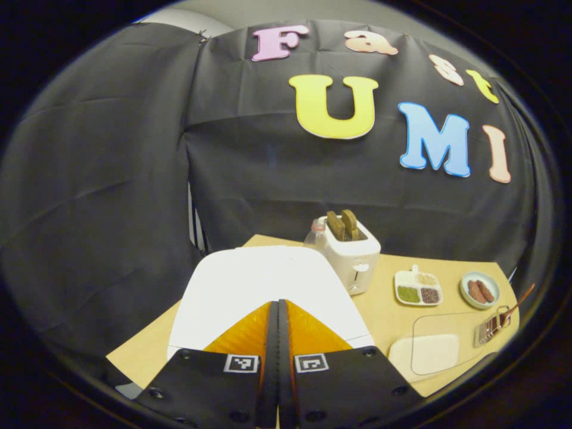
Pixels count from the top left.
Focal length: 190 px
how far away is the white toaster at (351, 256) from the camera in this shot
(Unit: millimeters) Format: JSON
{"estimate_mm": 422}

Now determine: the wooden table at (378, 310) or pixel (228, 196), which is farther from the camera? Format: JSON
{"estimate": "pixel (228, 196)"}

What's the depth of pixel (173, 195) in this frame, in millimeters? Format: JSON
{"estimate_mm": 766}

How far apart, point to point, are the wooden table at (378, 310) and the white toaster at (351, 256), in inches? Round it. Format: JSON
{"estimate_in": 8}

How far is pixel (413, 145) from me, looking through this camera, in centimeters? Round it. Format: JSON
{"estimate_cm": 58}

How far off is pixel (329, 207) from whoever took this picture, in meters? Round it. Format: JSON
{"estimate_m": 0.77}

